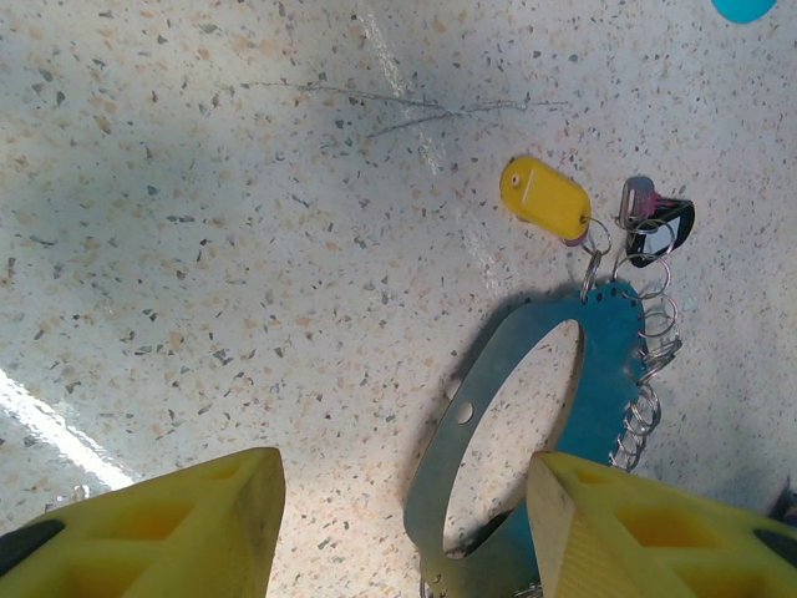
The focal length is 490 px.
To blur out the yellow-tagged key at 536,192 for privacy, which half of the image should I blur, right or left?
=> right
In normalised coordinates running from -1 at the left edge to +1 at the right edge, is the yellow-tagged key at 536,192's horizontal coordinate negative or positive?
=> positive
